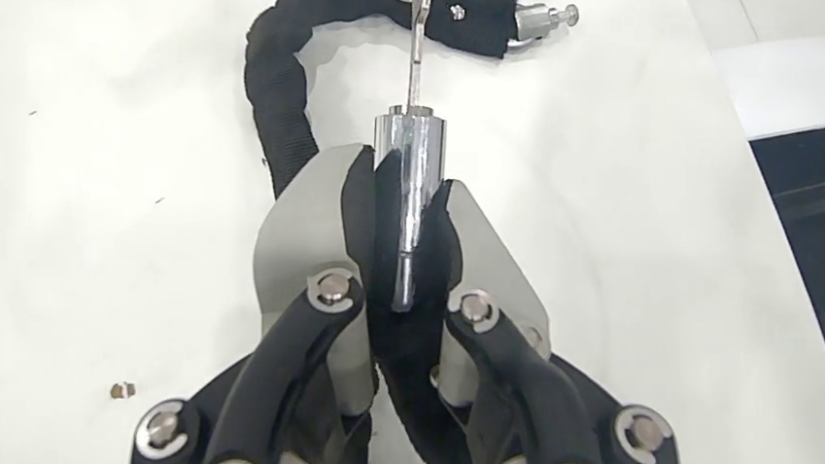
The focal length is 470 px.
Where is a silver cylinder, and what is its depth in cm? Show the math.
Pixel: (413, 133)
Edge pixels: (410, 108), (410, 308)
Apparent span = 308 - 108 = 200 px
True span ≈ 4.9 cm
Depth = focal length · true span / apparent span = 470 · 4.9 / 200 = 11.5 cm
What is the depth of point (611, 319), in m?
0.192
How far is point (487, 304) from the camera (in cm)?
8.8
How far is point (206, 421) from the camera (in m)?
0.073
